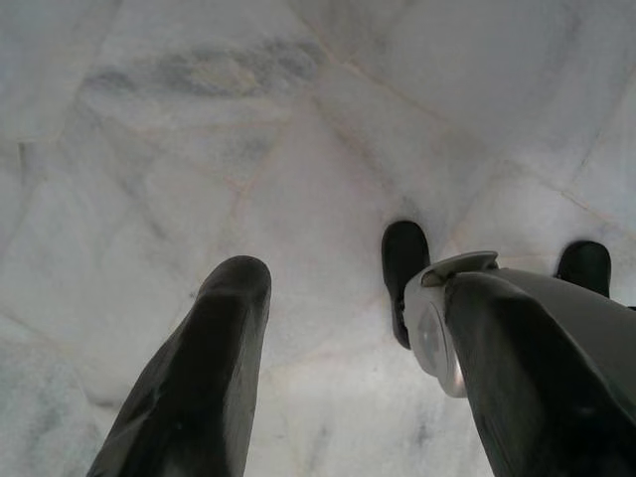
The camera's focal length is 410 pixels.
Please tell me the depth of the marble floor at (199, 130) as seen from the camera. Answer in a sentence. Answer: The camera is 641 mm from the marble floor at (199, 130).
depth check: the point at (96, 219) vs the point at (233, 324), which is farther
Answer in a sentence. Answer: The point at (96, 219) is the more distant one.
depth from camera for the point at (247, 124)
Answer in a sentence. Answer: It's roughly 632 mm from the lens.
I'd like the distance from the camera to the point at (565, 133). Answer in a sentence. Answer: It's 598 mm away.
